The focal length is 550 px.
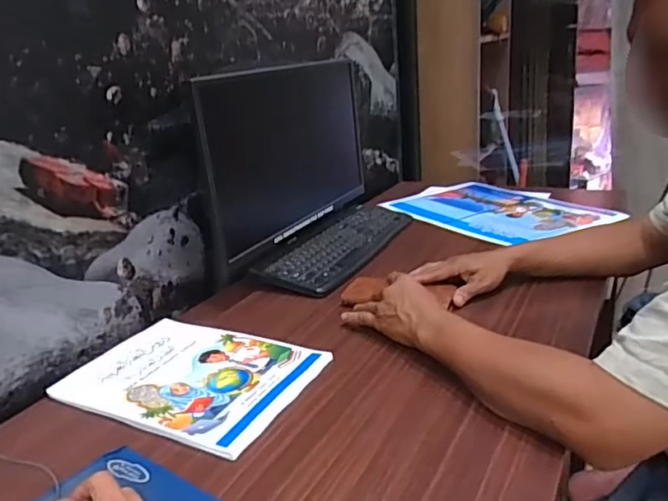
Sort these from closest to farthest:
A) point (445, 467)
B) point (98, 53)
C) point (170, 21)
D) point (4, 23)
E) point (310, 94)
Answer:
point (445, 467) < point (4, 23) < point (98, 53) < point (170, 21) < point (310, 94)

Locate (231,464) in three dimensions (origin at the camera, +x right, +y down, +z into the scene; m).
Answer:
(-0.102, 0.214, 0.554)

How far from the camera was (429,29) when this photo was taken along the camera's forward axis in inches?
63.36

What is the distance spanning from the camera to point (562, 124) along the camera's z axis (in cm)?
254.0

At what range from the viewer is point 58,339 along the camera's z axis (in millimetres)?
753

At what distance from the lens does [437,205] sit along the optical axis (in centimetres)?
137.3

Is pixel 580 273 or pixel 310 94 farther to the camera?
pixel 310 94

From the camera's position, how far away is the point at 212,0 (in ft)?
3.133

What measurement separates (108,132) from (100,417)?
0.395 meters

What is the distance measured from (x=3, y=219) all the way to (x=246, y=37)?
0.560 meters

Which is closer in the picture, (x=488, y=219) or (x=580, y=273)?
(x=580, y=273)

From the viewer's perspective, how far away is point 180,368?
72.7 centimetres

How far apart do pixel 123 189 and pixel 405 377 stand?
0.494m

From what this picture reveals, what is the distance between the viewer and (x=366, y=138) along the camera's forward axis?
1531 mm

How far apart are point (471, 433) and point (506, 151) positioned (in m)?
1.626

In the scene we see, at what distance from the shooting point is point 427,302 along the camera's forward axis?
2.315ft

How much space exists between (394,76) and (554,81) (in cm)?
125.3

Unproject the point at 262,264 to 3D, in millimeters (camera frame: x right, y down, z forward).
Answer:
(-130, 26, 1008)

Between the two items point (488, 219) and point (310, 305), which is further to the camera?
point (488, 219)

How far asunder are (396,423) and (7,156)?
1.826 feet

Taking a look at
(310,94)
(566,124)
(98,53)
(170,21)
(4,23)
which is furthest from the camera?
(566,124)

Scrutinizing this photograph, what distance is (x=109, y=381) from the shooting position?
2.347ft

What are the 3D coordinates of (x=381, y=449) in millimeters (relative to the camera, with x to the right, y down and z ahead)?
(49, 202, 562)
